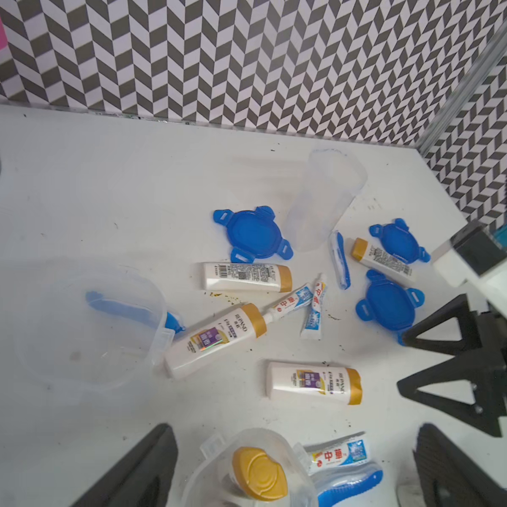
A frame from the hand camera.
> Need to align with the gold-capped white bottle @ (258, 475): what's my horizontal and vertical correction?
Left by 16 mm / down by 110 mm.
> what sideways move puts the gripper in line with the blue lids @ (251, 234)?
Left by 46 mm.
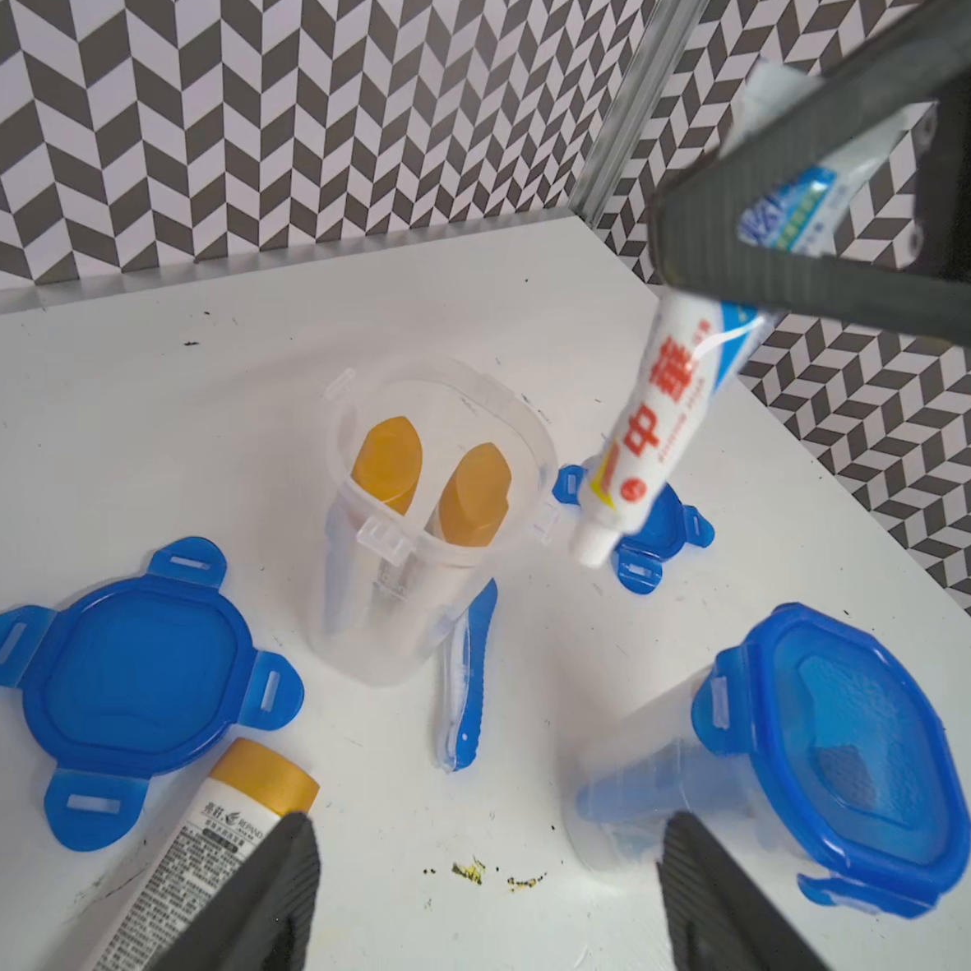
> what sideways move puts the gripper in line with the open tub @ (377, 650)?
Left by 39 mm.
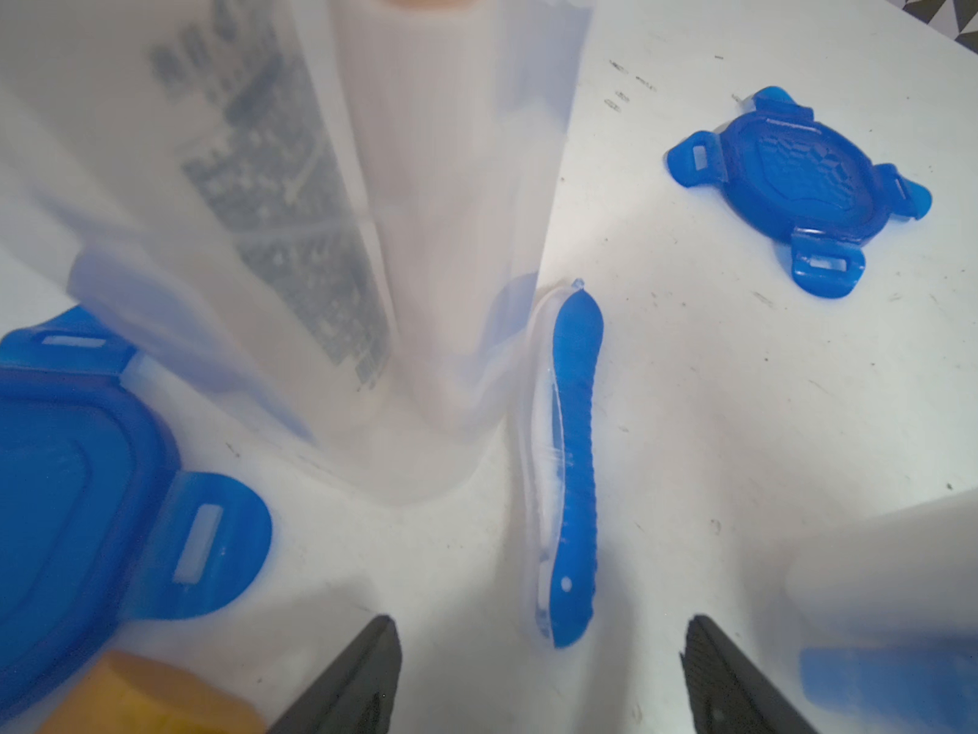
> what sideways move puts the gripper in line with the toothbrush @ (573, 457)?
Right by 15 mm.
